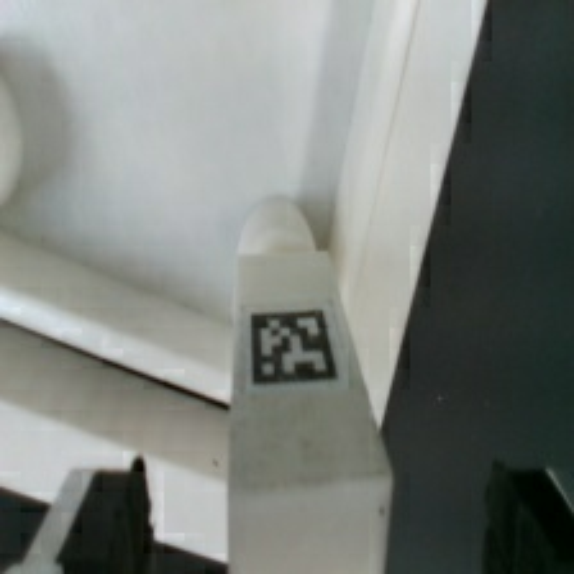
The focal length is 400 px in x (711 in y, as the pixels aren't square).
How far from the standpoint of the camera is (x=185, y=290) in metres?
0.168

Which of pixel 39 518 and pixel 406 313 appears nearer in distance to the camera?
pixel 406 313

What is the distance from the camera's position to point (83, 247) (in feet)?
0.528

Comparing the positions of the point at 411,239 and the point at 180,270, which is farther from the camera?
the point at 180,270

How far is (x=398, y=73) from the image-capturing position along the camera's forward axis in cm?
13.1

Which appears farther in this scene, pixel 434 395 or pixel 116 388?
pixel 434 395

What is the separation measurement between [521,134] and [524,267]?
3.5 centimetres

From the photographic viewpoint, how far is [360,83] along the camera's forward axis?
0.155m

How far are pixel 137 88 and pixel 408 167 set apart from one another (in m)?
0.100

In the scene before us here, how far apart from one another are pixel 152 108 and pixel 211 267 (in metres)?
0.041

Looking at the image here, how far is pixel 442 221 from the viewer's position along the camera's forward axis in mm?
174

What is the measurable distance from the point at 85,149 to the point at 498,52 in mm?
162

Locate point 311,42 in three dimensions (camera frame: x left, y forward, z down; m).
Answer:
(-0.008, 0.152, -0.051)

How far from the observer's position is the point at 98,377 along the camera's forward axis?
0.167m

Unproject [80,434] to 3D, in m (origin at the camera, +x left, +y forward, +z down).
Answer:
(0.077, 0.149, 0.031)

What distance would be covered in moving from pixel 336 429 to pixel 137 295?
0.108 meters

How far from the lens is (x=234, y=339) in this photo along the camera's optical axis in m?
0.101

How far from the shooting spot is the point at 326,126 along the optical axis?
159 millimetres

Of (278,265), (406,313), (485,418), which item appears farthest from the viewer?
(485,418)

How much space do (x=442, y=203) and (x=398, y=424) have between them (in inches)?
2.46

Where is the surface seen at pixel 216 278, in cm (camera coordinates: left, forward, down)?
(3.1, 16.8, -0.1)

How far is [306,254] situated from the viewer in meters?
0.131

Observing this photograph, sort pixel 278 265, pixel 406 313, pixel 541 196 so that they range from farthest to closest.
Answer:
pixel 541 196 → pixel 406 313 → pixel 278 265
